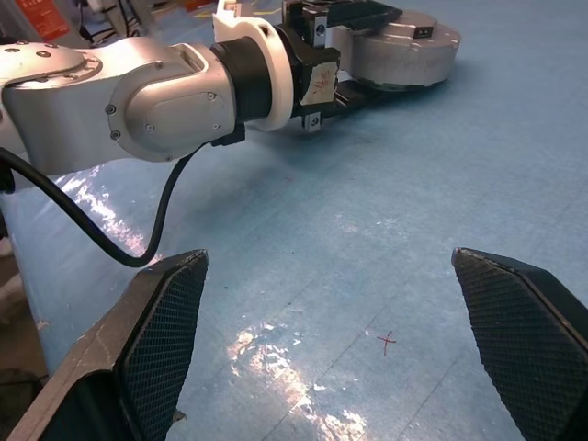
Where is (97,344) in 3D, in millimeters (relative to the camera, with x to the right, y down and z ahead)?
(-33, 22, 63)

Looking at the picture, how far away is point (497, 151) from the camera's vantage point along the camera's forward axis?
22.2 centimetres

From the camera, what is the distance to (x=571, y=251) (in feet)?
0.52

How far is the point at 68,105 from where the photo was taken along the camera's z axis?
160mm

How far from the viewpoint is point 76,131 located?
0.17 m

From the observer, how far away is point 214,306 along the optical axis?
18.6cm

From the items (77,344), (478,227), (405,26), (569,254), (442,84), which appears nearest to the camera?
(77,344)

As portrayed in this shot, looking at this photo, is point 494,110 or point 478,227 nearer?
point 478,227

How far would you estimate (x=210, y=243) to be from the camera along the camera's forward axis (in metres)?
0.22

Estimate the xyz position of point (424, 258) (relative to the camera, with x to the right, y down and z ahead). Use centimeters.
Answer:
(6.7, 1.9, 18.0)

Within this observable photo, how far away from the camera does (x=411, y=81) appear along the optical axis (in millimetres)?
265

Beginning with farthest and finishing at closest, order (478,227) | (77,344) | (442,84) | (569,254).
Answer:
1. (442,84)
2. (478,227)
3. (569,254)
4. (77,344)

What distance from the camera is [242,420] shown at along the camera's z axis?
0.14 metres

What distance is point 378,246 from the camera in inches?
7.61

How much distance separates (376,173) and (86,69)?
0.17 m

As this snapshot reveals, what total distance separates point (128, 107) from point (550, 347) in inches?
7.30

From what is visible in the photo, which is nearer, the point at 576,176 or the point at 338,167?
the point at 576,176

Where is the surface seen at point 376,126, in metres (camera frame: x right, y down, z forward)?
(0.067, -0.072, 0.278)

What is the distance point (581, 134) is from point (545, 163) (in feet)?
0.11

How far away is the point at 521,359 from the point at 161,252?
20.1 centimetres

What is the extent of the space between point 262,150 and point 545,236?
19.7 cm

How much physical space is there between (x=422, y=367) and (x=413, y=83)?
0.679ft

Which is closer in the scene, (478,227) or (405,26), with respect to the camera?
(478,227)
